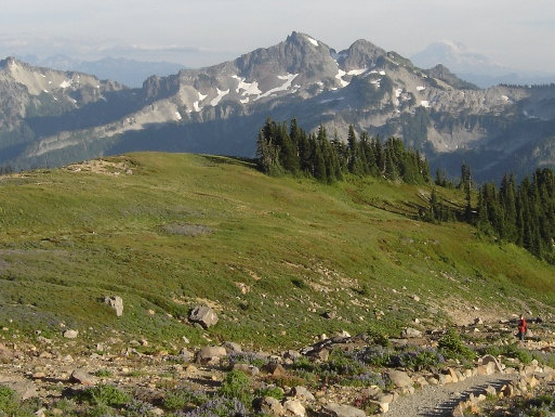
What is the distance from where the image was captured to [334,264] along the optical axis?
5673cm

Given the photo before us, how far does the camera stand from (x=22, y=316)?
105 feet

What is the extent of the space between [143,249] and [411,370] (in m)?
29.6

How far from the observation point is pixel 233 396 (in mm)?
19749

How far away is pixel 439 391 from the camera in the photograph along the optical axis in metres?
22.6

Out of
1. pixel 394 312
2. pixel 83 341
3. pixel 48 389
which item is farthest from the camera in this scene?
pixel 394 312

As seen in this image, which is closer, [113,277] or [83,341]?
[83,341]

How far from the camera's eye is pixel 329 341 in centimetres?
3352

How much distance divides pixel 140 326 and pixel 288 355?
9056 mm

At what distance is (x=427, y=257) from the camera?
7351 cm

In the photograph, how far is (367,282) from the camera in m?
54.9

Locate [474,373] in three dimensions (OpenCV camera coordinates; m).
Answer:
(7.61, 6.38, 25.31)

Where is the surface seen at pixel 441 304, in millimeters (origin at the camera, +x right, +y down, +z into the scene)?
(13845, 8132, 55416)

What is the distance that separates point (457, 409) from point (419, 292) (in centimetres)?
3830

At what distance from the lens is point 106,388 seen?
63.9ft

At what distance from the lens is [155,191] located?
8048 centimetres

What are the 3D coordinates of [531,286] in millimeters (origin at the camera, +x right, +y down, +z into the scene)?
(30101, 9272, 76791)

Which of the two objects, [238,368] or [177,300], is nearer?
[238,368]

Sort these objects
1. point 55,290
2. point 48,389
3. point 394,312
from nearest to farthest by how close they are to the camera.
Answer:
point 48,389
point 55,290
point 394,312

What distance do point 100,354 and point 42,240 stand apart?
2516cm

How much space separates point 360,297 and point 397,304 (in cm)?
313

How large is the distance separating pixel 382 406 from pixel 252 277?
91.5ft
